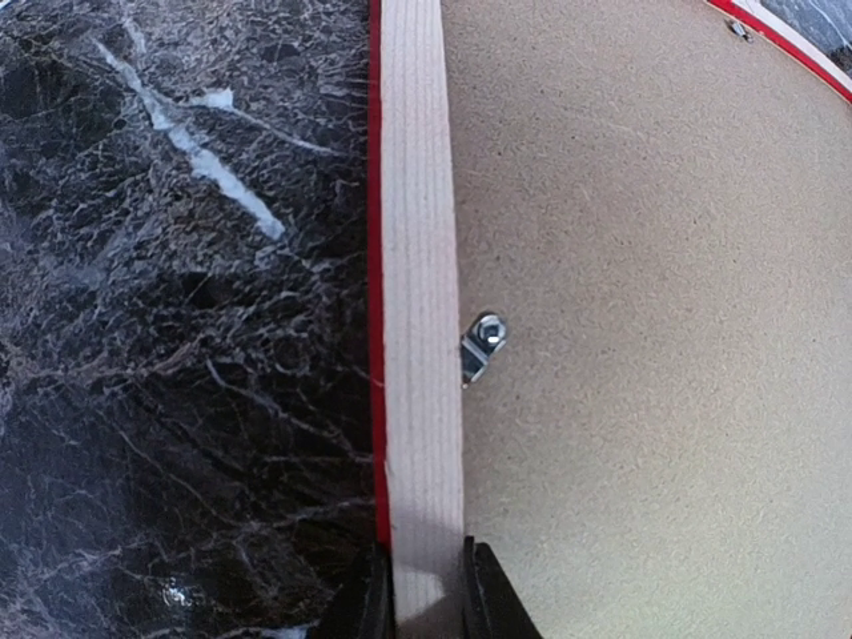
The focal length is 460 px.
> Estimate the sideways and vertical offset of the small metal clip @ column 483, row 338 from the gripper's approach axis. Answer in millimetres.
To center the small metal clip @ column 483, row 338 on the tool axis, the gripper moves 13 mm to the right and 41 mm up.
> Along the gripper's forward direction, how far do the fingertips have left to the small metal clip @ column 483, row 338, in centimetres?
The small metal clip @ column 483, row 338 lies ahead of the gripper tips, along the gripper axis, by 3.0 cm.
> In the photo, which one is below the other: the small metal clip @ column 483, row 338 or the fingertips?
The fingertips appear below the small metal clip @ column 483, row 338 in the photo.
